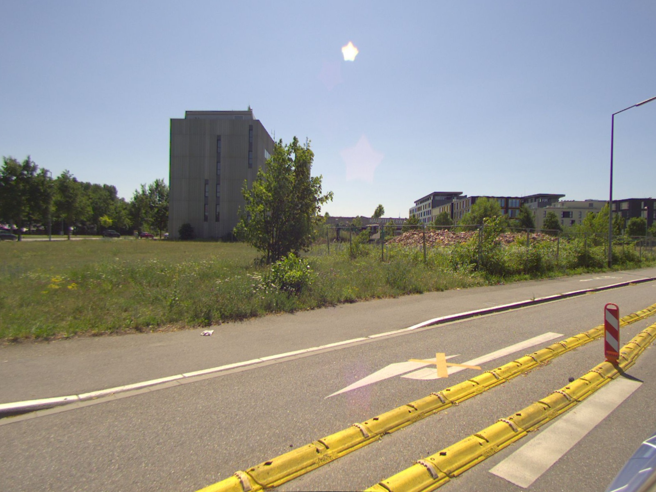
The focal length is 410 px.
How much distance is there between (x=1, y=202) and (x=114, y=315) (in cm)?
5708

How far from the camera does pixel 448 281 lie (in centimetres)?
1224

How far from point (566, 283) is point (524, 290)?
368cm

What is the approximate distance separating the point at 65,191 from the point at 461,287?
215 feet

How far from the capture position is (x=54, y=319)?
605 centimetres

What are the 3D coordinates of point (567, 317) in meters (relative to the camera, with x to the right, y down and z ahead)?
(4.85, 1.39, 8.23)

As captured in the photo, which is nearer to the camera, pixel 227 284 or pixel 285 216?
pixel 227 284

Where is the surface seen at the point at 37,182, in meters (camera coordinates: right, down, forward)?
(-36.73, -7.76, 51.52)

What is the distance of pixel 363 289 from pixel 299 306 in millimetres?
2180

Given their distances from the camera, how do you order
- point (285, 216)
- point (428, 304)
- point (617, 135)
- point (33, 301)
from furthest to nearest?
point (617, 135) > point (285, 216) > point (428, 304) > point (33, 301)

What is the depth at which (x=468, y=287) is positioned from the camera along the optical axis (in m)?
12.4

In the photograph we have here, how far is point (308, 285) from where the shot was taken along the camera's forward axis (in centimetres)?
919

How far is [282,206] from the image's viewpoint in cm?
1661

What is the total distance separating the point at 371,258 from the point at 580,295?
11.2m

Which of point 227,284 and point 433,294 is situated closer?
point 227,284

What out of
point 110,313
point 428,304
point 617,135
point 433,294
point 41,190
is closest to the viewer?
point 110,313

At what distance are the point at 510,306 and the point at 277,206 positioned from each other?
32.7ft

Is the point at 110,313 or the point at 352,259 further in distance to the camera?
the point at 352,259

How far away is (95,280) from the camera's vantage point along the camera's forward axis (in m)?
10.4

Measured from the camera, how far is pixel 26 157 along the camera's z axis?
5134 centimetres

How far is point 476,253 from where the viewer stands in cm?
1459

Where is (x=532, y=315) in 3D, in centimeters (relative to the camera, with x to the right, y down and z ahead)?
(420, 137, 836)

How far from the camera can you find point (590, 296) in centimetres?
1159
